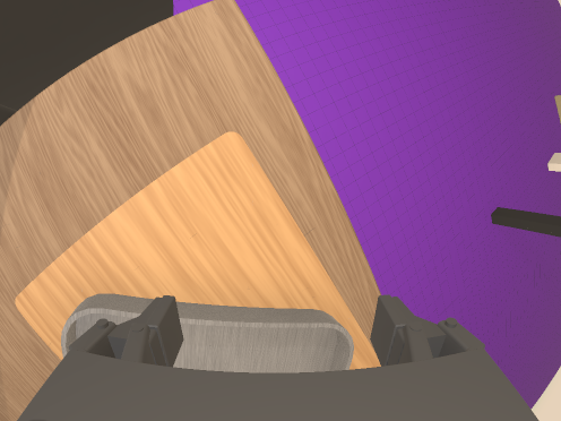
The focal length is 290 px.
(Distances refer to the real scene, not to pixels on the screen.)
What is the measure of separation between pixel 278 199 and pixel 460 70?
1.41 meters

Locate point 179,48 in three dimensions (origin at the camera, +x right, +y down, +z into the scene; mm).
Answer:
(-82, -132, 204)

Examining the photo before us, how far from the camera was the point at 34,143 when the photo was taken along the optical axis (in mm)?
175

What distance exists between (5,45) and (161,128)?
12.68 inches

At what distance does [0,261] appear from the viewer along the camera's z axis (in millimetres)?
172

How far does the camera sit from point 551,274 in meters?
1.74

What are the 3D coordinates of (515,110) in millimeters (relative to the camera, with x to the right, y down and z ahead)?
(1414, -613, 1302)

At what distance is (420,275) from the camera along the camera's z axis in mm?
1148

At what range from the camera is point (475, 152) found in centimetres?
119.1

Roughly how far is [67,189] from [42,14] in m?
0.28

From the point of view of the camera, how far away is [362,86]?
38.01 inches

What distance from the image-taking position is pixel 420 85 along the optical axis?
104.7cm

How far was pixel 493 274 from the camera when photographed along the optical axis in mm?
1358

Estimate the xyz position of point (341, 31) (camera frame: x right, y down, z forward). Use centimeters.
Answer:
(22.1, -65.4, 91.8)

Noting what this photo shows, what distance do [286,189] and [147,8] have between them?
42.8 centimetres

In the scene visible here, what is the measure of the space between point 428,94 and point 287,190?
1128 millimetres

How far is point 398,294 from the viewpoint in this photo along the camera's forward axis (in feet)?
3.68
